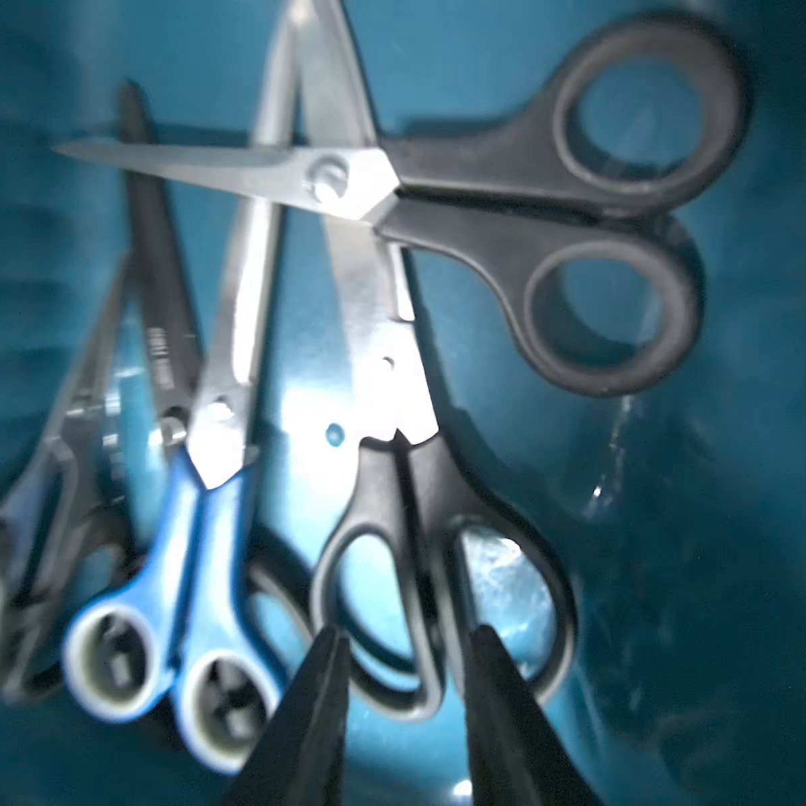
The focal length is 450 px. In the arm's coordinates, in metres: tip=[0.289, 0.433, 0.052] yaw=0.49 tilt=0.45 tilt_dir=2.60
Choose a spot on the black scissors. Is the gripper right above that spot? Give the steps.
Black scissors: at (414, 189)
Where the gripper would land: (398, 610)
Offset right in the image ~ 0.004 m
Offset up in the image ~ 0.092 m
Image right, in the arm's axes = (cos(yaw), sin(yaw)) = (cos(0.49), sin(0.49)) = (0.882, 0.471)
Image up, in the arm's axes = (-sin(yaw), cos(yaw)) = (-0.471, 0.882)
Move = offset right * image right + offset up * image up = 0.004 * (0.882, 0.471) + 0.092 * (-0.471, 0.882) = (-0.040, 0.083) m
Goal = tip + move = (0.289, 0.433) + (-0.040, 0.083) = (0.249, 0.516) m
Distance to move = sqrt((-0.040)**2 + 0.083**2) = 0.092 m
Lined up (within 0.02 m)? 0.092 >= 0.02, so no
